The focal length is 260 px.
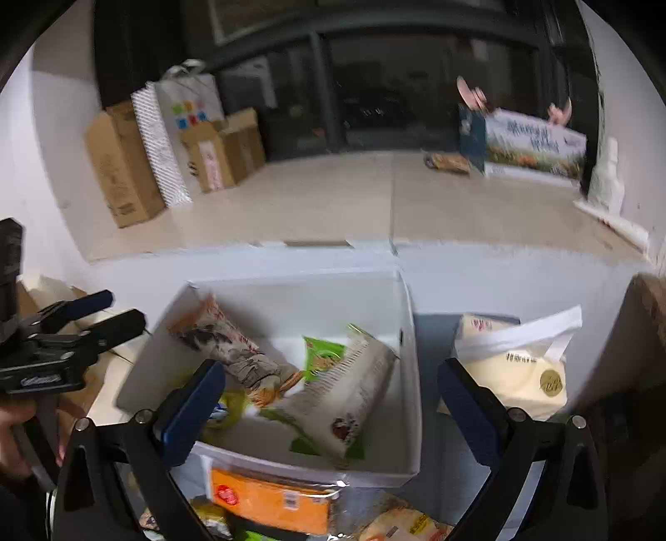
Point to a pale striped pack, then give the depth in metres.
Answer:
(346,395), 0.216 metres

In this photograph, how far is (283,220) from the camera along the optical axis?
39.5 centimetres

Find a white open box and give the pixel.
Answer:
[410,375]

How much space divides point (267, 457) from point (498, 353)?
0.259m

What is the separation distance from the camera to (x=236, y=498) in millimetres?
177

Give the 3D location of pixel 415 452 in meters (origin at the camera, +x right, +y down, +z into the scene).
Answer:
(0.055, 0.104, 0.131)

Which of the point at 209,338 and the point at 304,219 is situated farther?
the point at 304,219

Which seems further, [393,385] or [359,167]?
[359,167]

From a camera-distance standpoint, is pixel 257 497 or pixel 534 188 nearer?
pixel 257 497

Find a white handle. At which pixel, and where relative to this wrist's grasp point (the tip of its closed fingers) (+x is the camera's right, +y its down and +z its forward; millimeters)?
(522, 333), offset (158, 1, 34)

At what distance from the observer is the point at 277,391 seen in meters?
0.285

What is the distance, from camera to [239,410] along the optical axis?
0.280 meters

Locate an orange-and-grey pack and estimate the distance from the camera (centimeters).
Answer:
(233, 350), 28.2 centimeters

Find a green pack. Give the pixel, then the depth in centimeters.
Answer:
(323, 354), 32.6 centimeters

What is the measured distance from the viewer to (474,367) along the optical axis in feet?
0.662

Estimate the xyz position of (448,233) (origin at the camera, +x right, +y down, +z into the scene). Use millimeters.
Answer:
(153, -69, 295)

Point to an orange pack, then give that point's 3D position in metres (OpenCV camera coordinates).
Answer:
(271, 500), at (-0.053, 0.197, 0.172)

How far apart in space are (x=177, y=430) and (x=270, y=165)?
0.838 meters

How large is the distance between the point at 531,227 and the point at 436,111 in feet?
1.741

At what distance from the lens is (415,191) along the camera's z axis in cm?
41.1

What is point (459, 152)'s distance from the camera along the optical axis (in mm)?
618

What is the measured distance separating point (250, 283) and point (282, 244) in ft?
0.233

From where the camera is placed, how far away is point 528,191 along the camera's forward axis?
0.374 m
